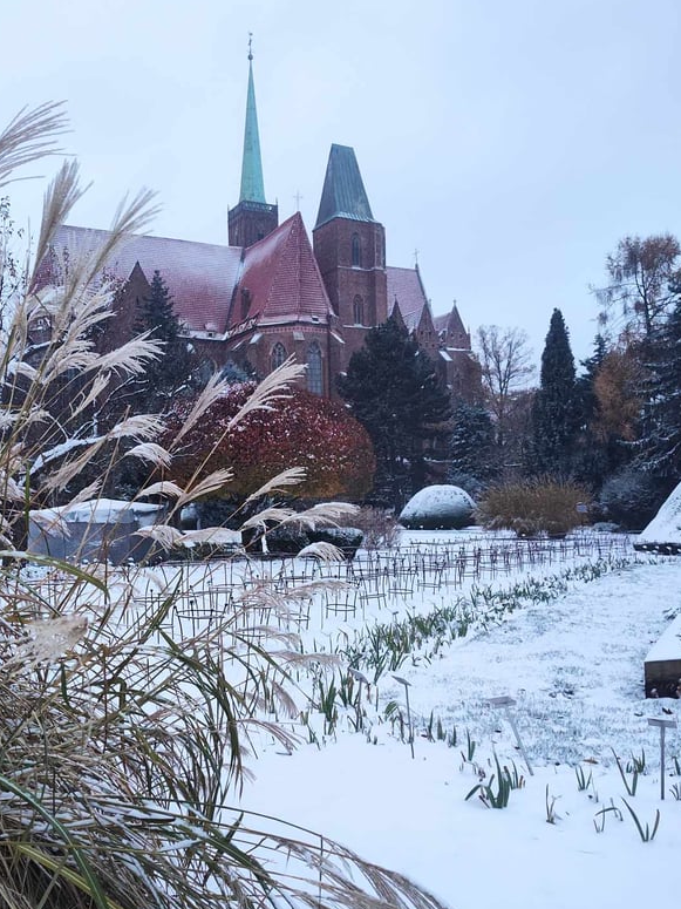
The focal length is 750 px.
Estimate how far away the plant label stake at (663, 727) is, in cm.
262.5
